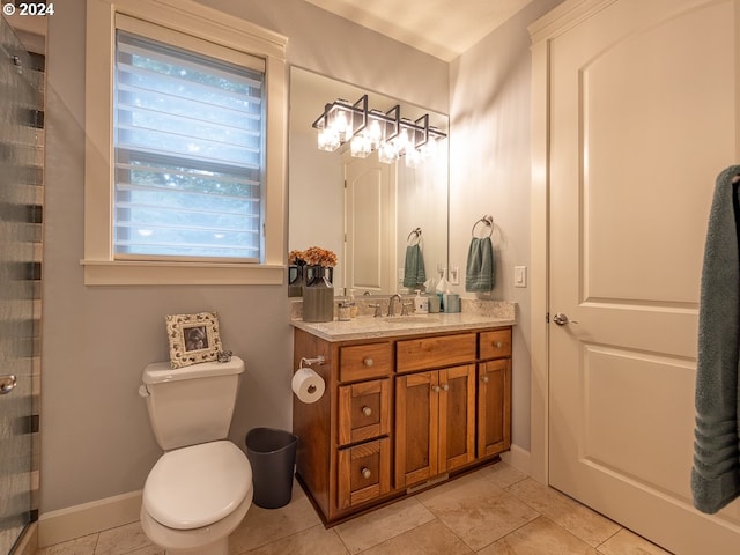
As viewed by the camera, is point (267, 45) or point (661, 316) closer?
point (661, 316)

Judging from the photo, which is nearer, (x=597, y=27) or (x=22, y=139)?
(x=22, y=139)

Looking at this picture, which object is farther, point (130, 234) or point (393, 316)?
point (393, 316)

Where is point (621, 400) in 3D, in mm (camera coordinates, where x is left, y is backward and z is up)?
(-1150, -1620, -563)

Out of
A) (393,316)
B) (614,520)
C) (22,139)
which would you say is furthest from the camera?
(393,316)

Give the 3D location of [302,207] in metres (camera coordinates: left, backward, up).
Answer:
(0.39, -2.05, 0.40)

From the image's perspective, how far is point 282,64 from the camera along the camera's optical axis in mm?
1964

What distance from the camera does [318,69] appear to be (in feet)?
6.87

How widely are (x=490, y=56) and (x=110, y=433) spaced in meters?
2.96

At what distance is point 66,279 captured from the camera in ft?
5.03

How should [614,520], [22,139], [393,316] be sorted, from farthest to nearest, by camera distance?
[393,316]
[614,520]
[22,139]

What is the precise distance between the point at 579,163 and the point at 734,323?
4.09 feet

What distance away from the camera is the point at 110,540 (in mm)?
1508

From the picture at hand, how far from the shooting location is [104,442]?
1590 mm

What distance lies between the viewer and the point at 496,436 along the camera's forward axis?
2.07 metres

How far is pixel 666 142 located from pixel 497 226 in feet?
2.96

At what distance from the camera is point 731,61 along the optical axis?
1.30 metres

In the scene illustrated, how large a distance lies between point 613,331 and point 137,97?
249 centimetres

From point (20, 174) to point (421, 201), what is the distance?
2.08 metres

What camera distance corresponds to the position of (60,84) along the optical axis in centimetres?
152

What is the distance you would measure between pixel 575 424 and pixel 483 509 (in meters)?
0.62

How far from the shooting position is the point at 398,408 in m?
1.71

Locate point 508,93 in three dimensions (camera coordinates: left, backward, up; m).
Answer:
(-0.84, -2.16, 1.12)
